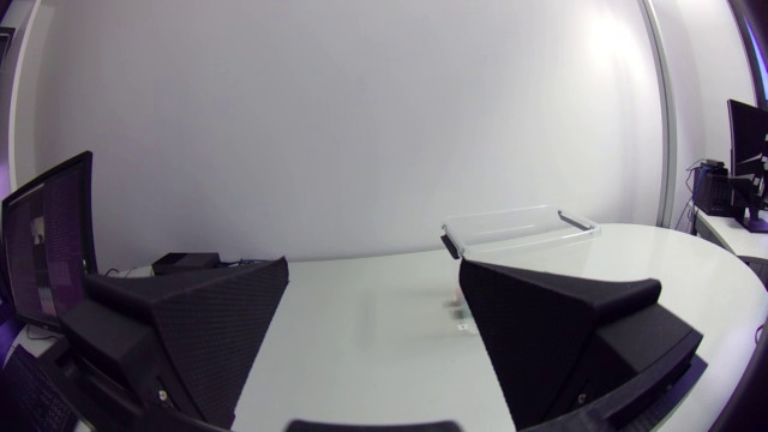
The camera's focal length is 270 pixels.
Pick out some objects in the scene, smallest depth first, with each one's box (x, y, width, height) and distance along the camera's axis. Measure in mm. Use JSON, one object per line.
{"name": "clear plastic container", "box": [443, 205, 157, 52], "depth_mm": 526}
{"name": "black box", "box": [152, 252, 69, 24], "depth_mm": 688}

